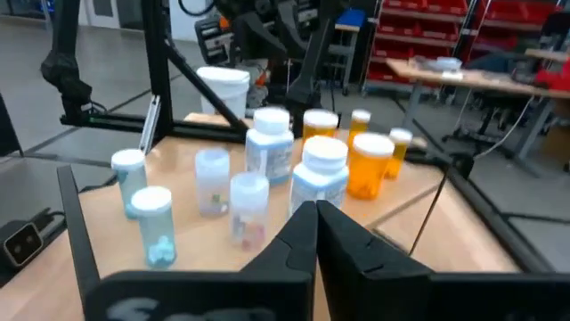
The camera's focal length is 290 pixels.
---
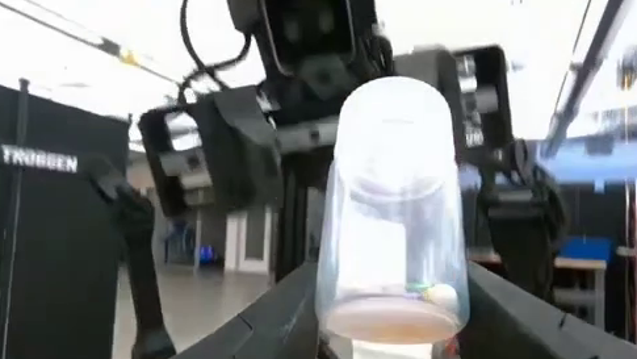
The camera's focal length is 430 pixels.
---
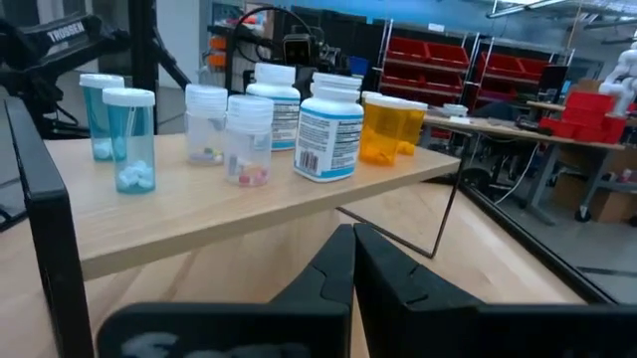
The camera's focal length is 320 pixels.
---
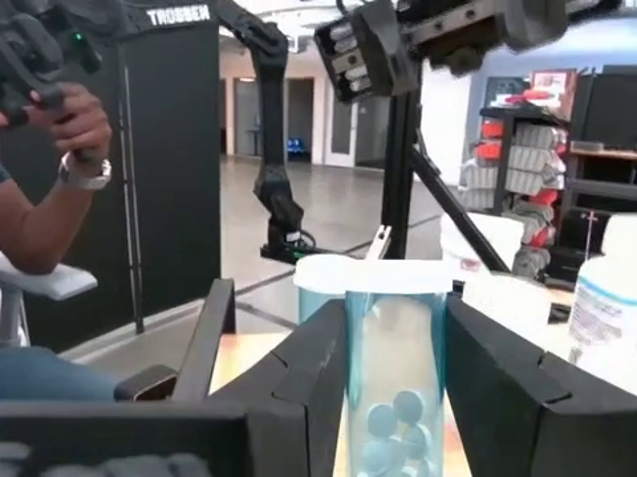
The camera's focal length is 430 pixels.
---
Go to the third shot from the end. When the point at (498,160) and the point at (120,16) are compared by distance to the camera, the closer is the point at (498,160).
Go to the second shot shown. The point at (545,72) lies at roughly 11 feet from the camera.
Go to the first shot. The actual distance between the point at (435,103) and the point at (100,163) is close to 14 feet.
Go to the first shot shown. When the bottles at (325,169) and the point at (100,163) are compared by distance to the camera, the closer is the bottles at (325,169).
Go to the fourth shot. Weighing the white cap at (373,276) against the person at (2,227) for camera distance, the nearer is the white cap.
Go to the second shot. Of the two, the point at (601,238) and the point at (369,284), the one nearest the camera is the point at (369,284).
